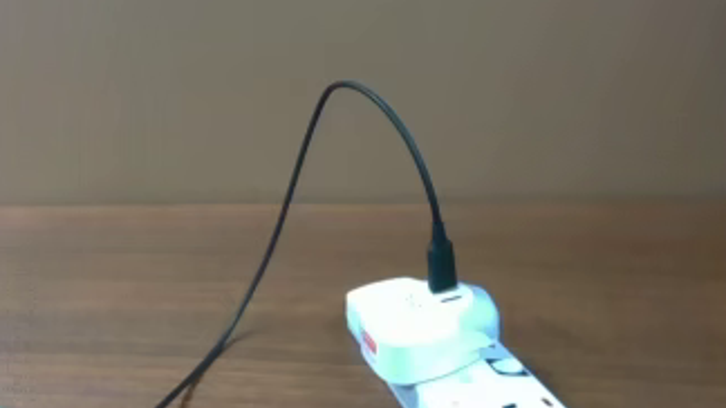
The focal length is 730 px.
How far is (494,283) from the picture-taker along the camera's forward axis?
1.656 ft

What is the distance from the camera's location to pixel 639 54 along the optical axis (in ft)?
1.893

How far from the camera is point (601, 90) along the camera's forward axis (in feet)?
1.939

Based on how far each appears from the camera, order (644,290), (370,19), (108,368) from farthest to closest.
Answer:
(370,19) → (644,290) → (108,368)

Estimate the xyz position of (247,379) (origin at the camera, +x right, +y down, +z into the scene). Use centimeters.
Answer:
(-6.7, 10.1, 41.2)

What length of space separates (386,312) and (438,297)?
0.028m

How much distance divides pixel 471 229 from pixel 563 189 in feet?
0.336

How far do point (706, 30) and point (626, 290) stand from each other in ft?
0.721

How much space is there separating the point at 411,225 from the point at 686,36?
0.828 feet

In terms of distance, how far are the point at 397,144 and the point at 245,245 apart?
6.17 inches

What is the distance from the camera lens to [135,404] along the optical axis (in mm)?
394

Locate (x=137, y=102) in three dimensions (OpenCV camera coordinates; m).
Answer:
(-0.197, -0.089, 0.625)

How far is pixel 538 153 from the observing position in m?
0.617

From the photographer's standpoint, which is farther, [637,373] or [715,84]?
[715,84]

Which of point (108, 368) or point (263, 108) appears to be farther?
point (263, 108)

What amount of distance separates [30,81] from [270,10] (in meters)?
0.227

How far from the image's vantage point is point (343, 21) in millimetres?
583

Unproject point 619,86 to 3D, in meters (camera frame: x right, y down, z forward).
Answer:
(0.201, -0.092, 0.588)

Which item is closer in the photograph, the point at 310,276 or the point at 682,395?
the point at 682,395

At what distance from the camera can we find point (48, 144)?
64.9 centimetres

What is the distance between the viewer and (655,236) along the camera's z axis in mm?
560

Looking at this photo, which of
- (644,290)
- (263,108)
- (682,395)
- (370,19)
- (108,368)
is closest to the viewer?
(682,395)

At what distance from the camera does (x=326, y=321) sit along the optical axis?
465 millimetres
